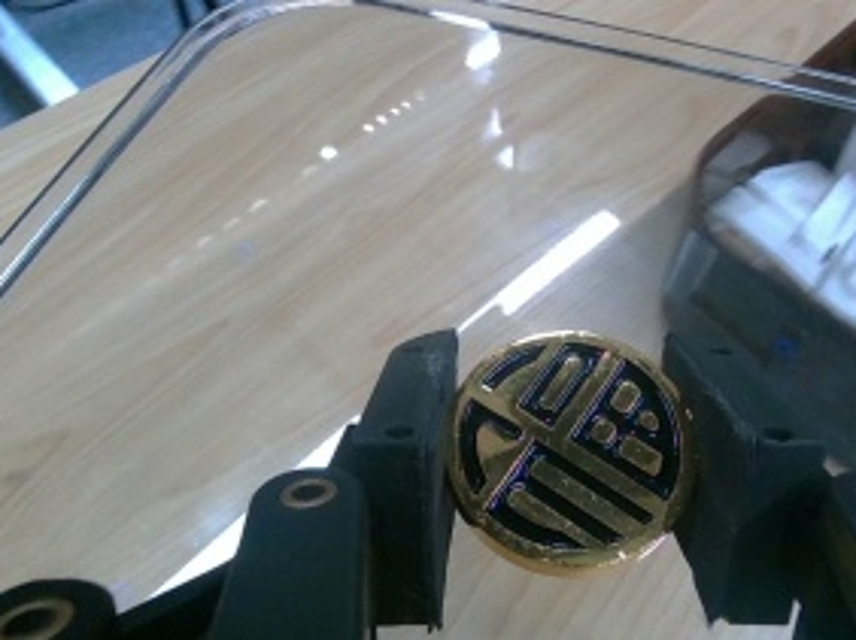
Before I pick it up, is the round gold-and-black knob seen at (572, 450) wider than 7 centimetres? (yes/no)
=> no
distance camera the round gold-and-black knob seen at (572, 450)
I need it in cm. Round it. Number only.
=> 9
